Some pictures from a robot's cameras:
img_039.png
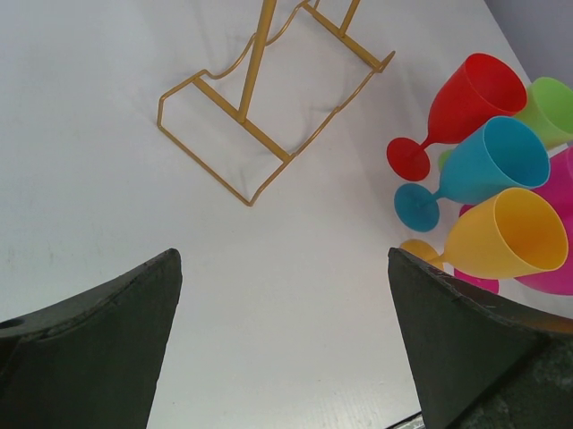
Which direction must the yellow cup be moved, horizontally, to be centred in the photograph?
left
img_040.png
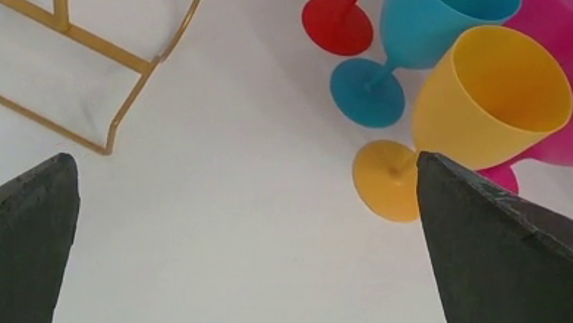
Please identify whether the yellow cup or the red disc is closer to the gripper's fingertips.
the yellow cup
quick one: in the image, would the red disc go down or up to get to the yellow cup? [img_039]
down
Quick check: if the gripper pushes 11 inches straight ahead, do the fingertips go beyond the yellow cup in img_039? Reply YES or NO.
YES
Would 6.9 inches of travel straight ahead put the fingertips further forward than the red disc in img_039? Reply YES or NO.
NO
